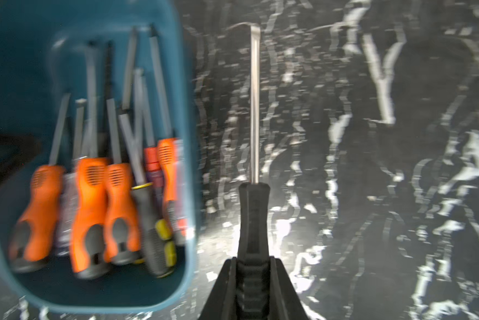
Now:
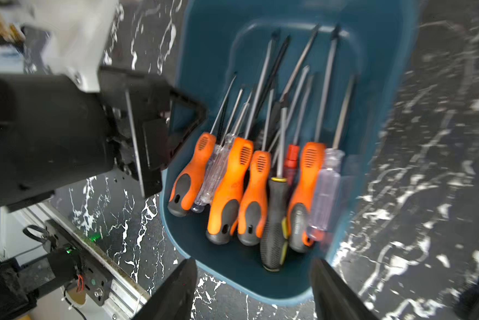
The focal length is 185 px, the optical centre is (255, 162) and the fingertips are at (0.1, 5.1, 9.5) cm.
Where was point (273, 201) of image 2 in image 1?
[141, 209]
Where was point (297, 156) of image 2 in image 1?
[156, 157]
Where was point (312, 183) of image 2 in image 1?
[174, 178]
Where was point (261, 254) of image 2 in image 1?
[147, 265]
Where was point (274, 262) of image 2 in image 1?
[162, 267]
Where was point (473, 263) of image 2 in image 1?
[328, 201]
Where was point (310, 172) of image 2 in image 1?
[171, 167]
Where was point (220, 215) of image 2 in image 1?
[82, 248]
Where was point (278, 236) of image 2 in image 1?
[156, 241]
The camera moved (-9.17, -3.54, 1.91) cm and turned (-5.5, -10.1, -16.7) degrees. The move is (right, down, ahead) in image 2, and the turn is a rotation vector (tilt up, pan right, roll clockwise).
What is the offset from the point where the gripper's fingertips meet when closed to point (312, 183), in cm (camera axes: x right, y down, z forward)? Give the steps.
Match in image 1: (174, 178)
Lens distortion: small
With the camera's turn undone = (174, 178) rotated by (5.5, 10.1, 16.7) degrees = (211, 142)
Disparity in x = 211 - 312 = -101 px
Pixels from centre = 211 - 255 = -44 px
Depth = (focal length · move right - pixels from centre · move ahead) / disparity = (185 · (-9.17) - (-44) · 1.91) / (-101) = (-1696.45 - (-84.04)) / (-101) = -1612.41 / (-101) = 16.0 cm
Right of the camera = (x - centre x) · depth / focal length = (312 - 255) · 16.0 / 185 = 4.9 cm
Down from the camera = (y - centre y) · depth / focal length = (183 - 162) · 16.0 / 185 = 1.8 cm
Offset = (right, down, depth) - fingertips = (4.9, 1.8, 16.0) - (0.1, 5.1, 9.5) = (4.8, -3.3, 6.5) cm
Between the fingers? no
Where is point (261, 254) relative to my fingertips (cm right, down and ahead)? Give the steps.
Match in image 1: (147, 265)
Lens distortion: small
With the camera's turn undone = (147, 265) rotated by (5.5, 10.1, 16.7) degrees = (171, 209)
Disparity in x = 171 - 261 = -90 px
Pixels from centre = 171 - 255 = -84 px
Depth = (focal length · move right - pixels from centre · move ahead) / disparity = (185 · (-9.17) - (-84) · 1.91) / (-90) = (-1696.45 - (-160.44)) / (-90) = -1536.01 / (-90) = 17.1 cm
Right of the camera ≈ 0.6 cm
Down from the camera ≈ 7.9 cm
Offset = (right, down, depth) - fingertips = (0.6, 7.9, 17.1) - (0.1, 5.1, 9.5) = (0.5, 2.8, 7.6) cm
Between the fingers? no
